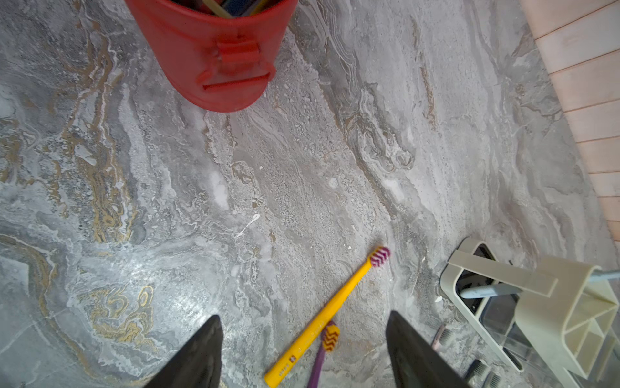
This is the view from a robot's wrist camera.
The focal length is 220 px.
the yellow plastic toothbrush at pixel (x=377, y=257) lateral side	right
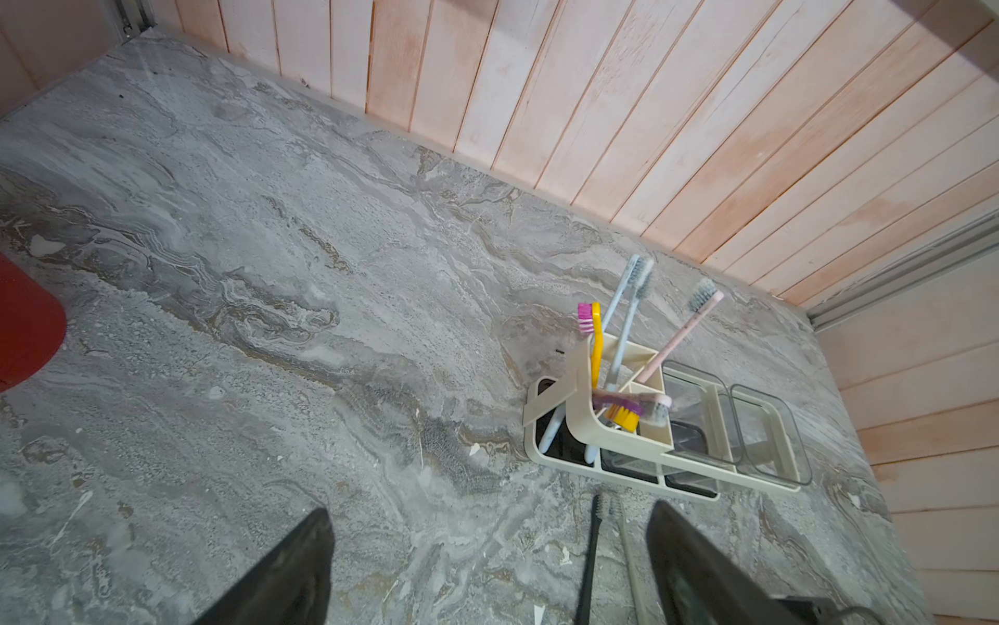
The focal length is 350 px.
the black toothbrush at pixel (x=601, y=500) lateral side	right
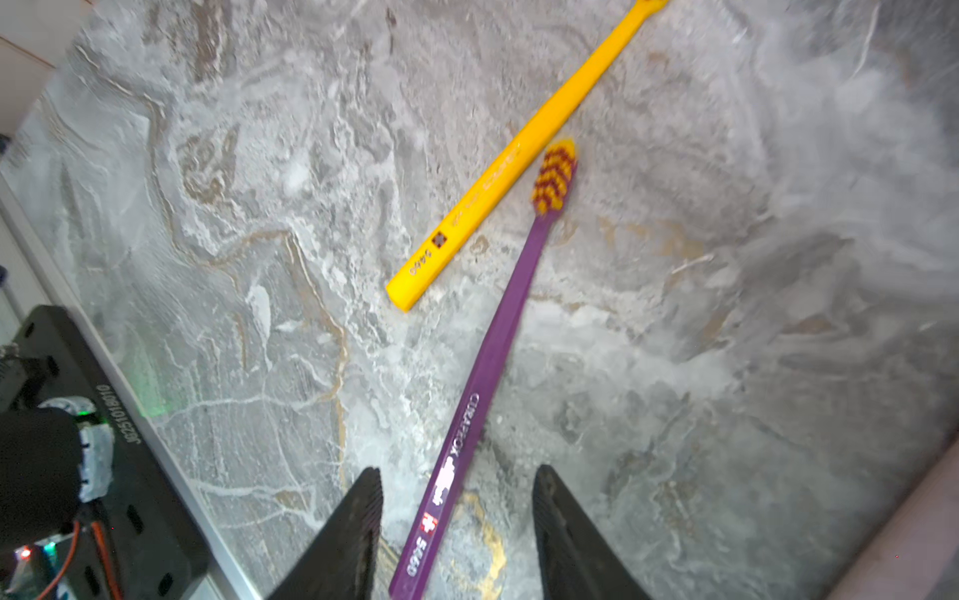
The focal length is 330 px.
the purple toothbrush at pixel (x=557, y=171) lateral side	right
